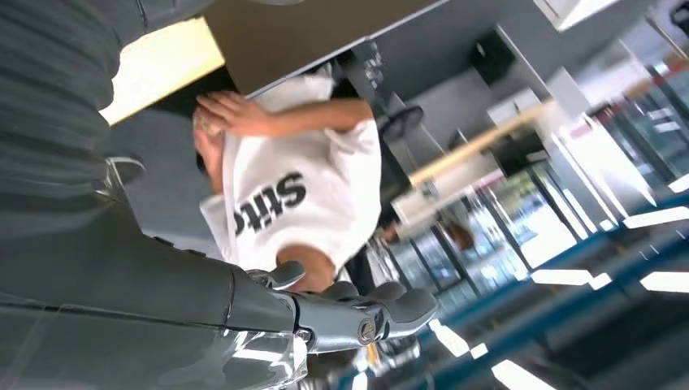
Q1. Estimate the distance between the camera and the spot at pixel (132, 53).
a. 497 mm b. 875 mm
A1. a

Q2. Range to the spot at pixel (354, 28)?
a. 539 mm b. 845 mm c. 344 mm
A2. c

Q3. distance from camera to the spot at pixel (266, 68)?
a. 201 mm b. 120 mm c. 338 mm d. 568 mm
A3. c

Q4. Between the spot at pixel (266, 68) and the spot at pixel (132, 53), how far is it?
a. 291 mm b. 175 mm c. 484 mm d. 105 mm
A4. a

